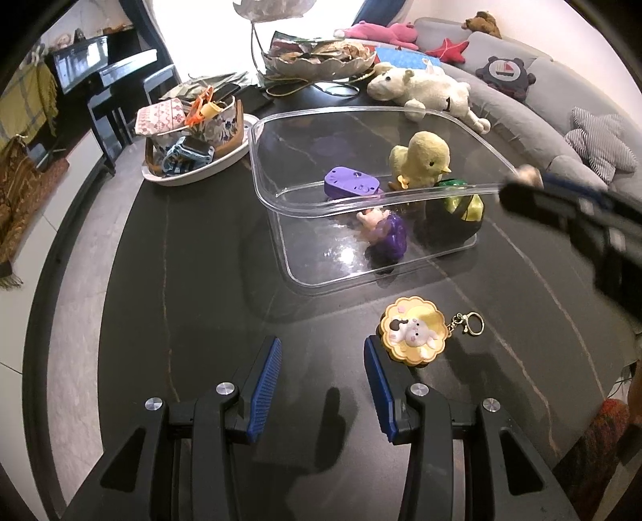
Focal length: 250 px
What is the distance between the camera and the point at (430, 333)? ~177 mm
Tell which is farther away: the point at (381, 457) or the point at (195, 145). the point at (195, 145)
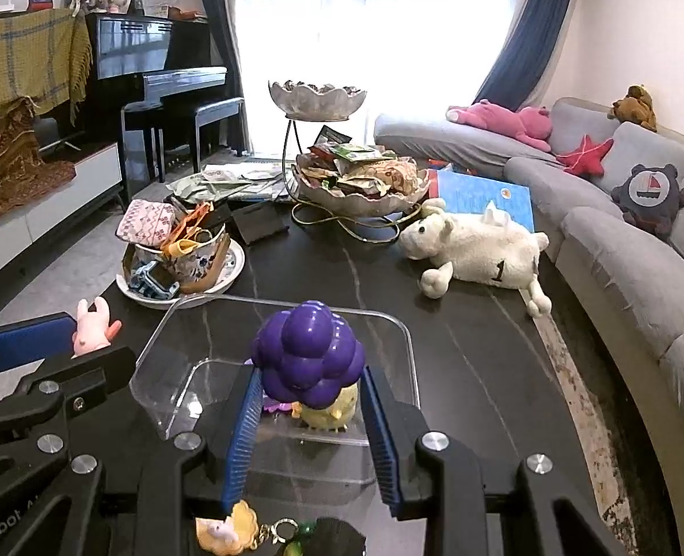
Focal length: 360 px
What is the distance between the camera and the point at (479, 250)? ~563 mm
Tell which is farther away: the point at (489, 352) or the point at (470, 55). the point at (470, 55)
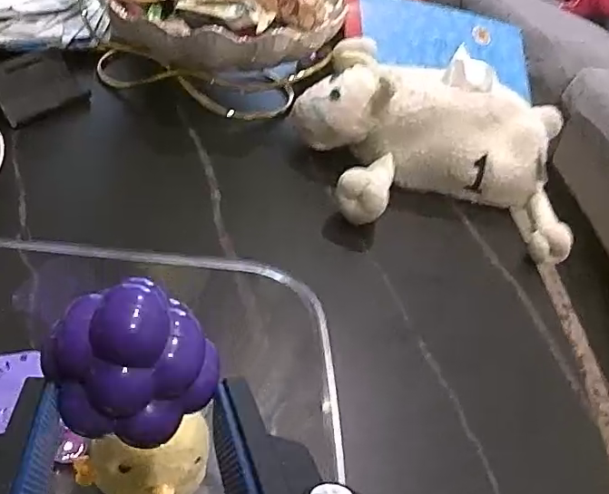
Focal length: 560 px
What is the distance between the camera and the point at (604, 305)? ~1137 mm
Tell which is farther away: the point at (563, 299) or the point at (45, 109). the point at (563, 299)
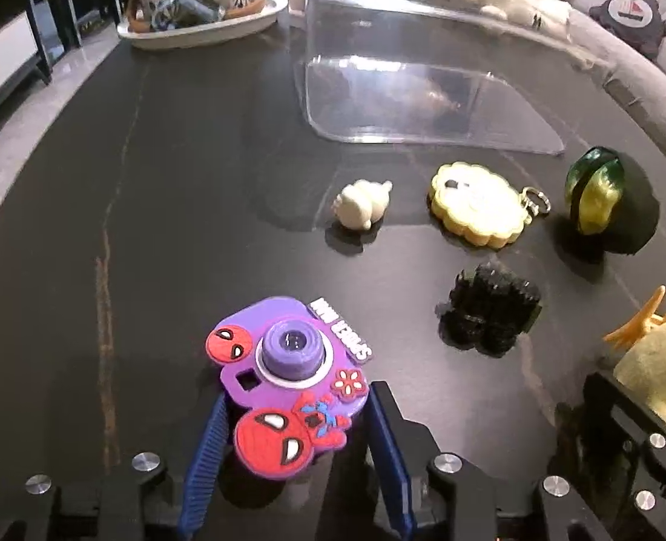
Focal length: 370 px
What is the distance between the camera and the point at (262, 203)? ~188 mm
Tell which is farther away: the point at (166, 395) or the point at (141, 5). the point at (141, 5)
